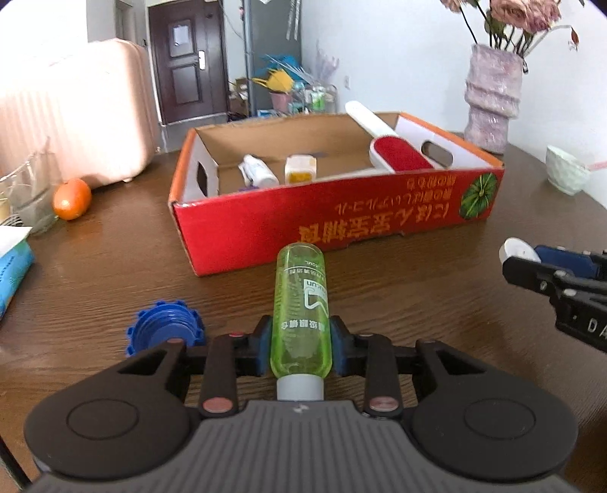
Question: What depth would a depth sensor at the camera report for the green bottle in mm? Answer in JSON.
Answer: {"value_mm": 137}

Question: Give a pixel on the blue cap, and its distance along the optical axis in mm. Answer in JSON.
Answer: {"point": [164, 328], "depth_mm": 172}

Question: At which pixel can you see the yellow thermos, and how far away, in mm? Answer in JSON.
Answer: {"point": null, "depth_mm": null}

